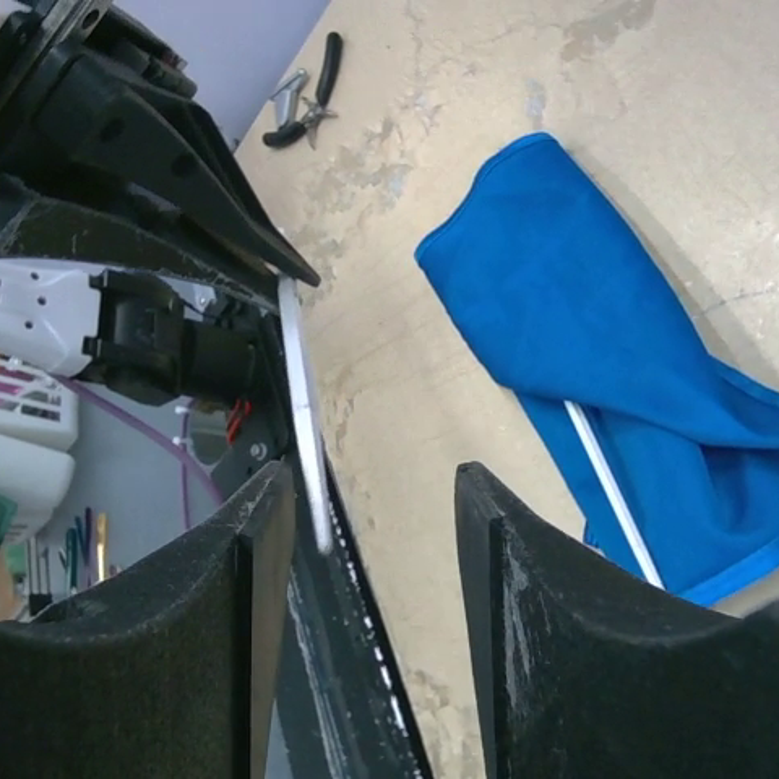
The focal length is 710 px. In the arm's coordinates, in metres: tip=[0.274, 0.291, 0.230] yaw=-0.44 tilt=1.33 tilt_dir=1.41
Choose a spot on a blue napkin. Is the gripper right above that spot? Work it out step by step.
Blue napkin: pixel (748, 469)
Spot straight below the gripper: (725, 535)
Offset right in the picture ≈ 0.004 m
Offset up in the picture ≈ 0.027 m
Picture right, in the arm's axes = (cos(yaw), sin(yaw)) = (cos(-0.44), sin(-0.44)) = (0.905, -0.426)
Picture up, in the arm's axes = (-sin(yaw), cos(yaw)) = (0.426, 0.905)
Move = offset right · picture right + offset up · picture up = 0.004 · (0.905, -0.426) + 0.027 · (0.426, 0.905) = (0.015, 0.023) m
Goal = tip + move = (0.274, 0.291) + (0.015, 0.023) = (0.289, 0.314) m
Distance to move = √(0.015² + 0.023²) = 0.027 m
Lined up (within 0.02 m)? 0.027 ≥ 0.02, so no
